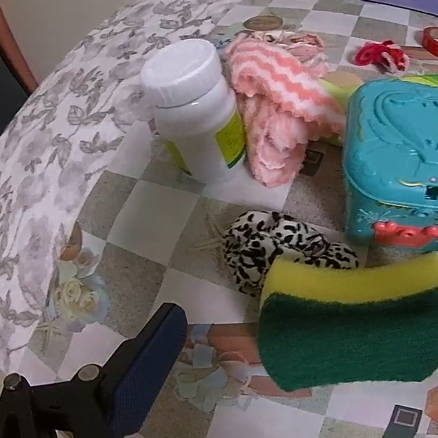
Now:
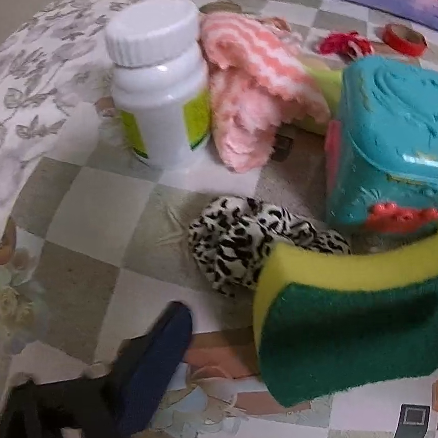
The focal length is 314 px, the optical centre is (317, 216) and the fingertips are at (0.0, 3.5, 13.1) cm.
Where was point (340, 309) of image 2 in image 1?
[321, 317]
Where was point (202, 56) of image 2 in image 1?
[230, 88]
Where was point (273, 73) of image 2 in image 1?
[296, 98]
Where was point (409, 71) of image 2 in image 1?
[413, 93]
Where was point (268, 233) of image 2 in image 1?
[279, 246]
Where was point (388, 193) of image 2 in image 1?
[384, 215]
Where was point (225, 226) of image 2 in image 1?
[248, 237]
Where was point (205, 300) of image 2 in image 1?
[234, 297]
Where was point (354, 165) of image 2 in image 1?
[351, 189]
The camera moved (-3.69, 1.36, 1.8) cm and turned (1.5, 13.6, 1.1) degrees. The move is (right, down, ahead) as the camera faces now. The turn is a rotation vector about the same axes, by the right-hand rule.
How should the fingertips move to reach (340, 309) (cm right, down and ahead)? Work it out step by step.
Same point in image 1: (321, 317)
Lens distortion: small
With the camera's turn undone = (321, 317) rotated by (-1.5, -13.6, -1.1) degrees = (247, 329)
Disparity in x = 247 - 340 = -93 px
Pixels from centre = 247 - 317 = -70 px
Depth = (focal length * move right - pixels from centre * move ahead) / disparity = (314 * (-3.69) - (-70) * 1.8) / (-93) = (-1158.66 - (-126)) / (-93) = -1032.66 / (-93) = 11.1 cm
Right of the camera = (x - centre x) * depth / focal length = (340 - 317) * 11.1 / 314 = 0.8 cm
Down from the camera = (y - centre y) * depth / focal length = (309 - 216) * 11.1 / 314 = 3.3 cm
Offset = (right, down, depth) - fingertips = (0.8, 3.3, 11.1) - (0.0, 3.5, 13.1) = (0.8, -0.2, -2.0) cm
Is that point where the fingertips would close? yes
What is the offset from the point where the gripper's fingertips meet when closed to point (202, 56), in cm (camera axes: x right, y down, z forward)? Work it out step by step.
Same point in image 1: (230, 88)
Lens distortion: too large to triangulate
Estimated depth ~ 15.4 cm
Right of the camera ~ -6.5 cm
Down from the camera ~ -9.2 cm
Offset = (right, down, depth) - fingertips = (-6.5, -9.2, 15.4) - (0.0, 3.5, 13.1) = (-6.5, -12.7, 2.3) cm
Is that point where the fingertips would close? no
